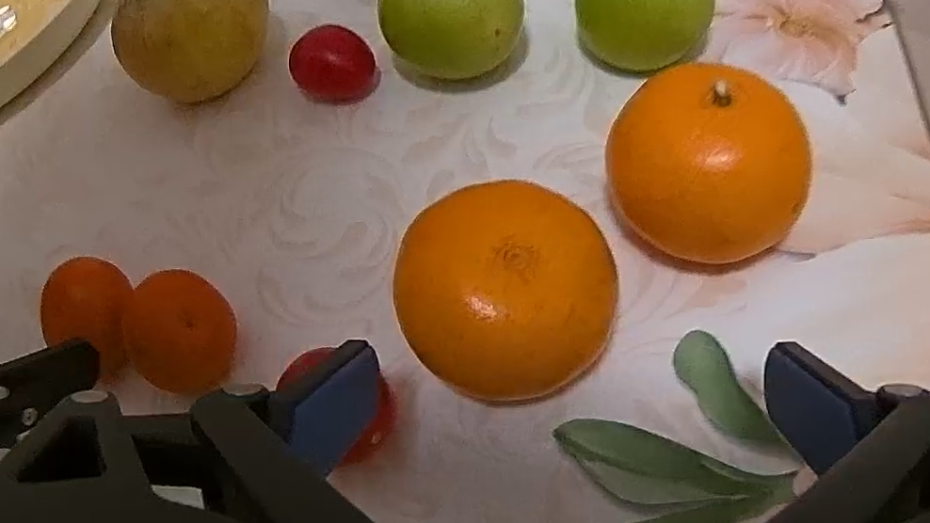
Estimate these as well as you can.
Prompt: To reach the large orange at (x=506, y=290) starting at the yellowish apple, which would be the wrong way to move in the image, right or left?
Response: left

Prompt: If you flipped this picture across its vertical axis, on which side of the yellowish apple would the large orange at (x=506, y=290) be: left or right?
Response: left

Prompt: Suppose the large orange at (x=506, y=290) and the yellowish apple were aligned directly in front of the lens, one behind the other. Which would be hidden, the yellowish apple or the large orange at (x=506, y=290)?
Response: the yellowish apple

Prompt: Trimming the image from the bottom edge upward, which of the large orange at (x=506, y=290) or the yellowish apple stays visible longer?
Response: the yellowish apple

